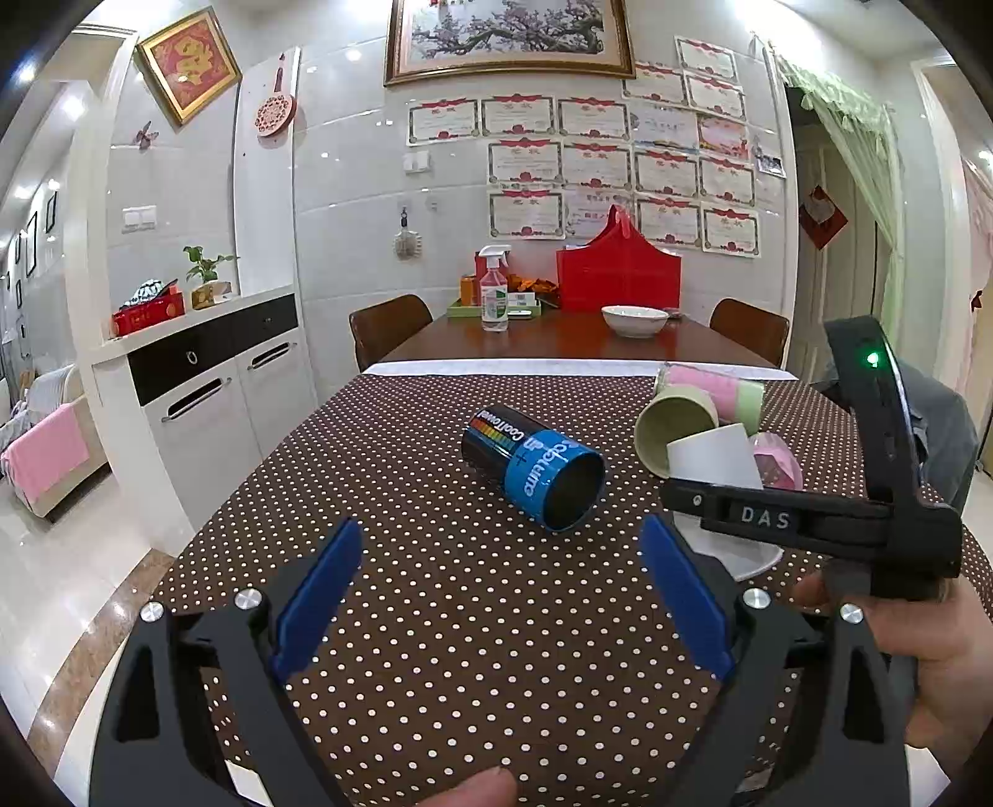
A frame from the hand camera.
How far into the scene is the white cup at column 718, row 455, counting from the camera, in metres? 0.193
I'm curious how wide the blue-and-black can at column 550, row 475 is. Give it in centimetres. 5.9
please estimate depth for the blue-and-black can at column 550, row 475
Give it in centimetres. 25.0
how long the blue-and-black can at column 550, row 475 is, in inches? 4.8
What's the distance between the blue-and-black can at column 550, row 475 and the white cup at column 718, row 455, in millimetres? 110
